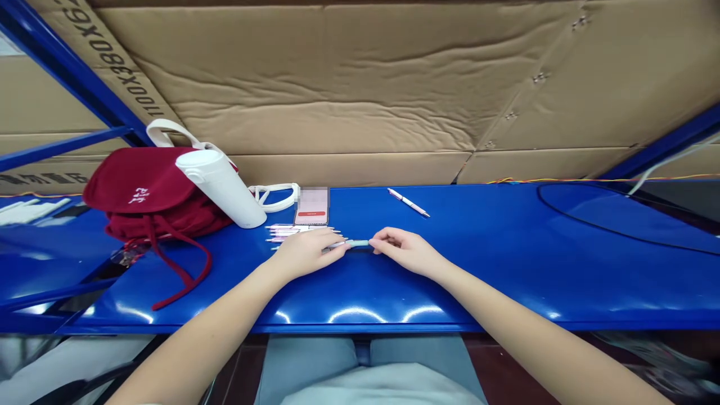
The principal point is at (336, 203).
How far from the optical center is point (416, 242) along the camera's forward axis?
0.265 meters

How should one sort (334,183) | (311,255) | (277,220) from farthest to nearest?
(334,183)
(277,220)
(311,255)

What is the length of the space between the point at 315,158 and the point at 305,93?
0.164m

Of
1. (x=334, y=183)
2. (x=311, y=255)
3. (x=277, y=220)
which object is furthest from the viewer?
(x=334, y=183)

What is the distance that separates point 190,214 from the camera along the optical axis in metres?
0.325

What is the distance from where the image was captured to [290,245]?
0.265 m

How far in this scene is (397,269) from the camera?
0.306 metres

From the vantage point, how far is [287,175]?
47.6 cm

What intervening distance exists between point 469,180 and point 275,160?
55.2cm

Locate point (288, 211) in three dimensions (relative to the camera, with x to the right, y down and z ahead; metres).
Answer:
(-0.116, 0.026, 0.428)

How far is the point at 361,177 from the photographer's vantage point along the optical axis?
1.582ft

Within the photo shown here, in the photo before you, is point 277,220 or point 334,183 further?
point 334,183

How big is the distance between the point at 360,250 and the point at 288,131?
0.364 meters

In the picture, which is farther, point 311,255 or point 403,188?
point 403,188

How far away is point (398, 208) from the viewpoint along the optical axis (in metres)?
0.426

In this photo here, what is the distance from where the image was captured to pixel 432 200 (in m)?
0.463

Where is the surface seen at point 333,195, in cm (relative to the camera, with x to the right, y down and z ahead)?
(-1.0, -2.7, 46.8)

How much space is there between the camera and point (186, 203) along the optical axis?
32.4cm

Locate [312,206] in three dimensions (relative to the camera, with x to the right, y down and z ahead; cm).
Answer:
(-5.9, 0.9, 43.6)

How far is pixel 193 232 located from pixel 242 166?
0.237 metres

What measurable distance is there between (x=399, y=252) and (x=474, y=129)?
1.312ft

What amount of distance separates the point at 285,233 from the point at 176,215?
19.7 centimetres
